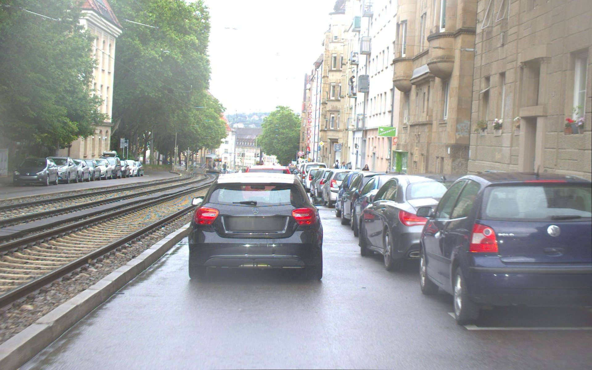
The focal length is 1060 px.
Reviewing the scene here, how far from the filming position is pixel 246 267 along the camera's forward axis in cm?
1311

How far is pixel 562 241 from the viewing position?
9637mm

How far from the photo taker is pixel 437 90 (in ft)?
152

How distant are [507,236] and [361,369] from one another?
234 centimetres

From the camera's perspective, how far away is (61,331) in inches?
354

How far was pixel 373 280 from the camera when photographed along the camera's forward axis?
46.4ft

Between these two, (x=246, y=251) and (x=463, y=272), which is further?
(x=246, y=251)

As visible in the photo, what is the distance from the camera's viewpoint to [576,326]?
1016 centimetres

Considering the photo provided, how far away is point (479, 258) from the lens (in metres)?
9.76

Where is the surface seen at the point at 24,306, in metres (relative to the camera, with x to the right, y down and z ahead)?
(-2.78, 1.28, 10.90)

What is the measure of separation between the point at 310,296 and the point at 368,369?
194 inches

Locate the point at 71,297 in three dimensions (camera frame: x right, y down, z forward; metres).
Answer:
(-2.46, 1.28, 11.66)

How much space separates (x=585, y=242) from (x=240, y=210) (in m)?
4.92

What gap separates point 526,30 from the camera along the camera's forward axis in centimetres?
2886

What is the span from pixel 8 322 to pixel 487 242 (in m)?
4.57

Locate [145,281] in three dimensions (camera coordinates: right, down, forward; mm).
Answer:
(-1958, 1315, 13908)

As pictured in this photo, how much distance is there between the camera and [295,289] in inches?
520

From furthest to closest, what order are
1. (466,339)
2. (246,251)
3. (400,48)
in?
(400,48)
(246,251)
(466,339)

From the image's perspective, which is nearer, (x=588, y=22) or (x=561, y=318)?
(x=561, y=318)

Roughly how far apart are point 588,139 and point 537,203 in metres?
13.5

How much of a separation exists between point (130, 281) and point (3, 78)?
45.4 metres

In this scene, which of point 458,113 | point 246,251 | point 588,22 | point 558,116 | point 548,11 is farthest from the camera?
point 458,113
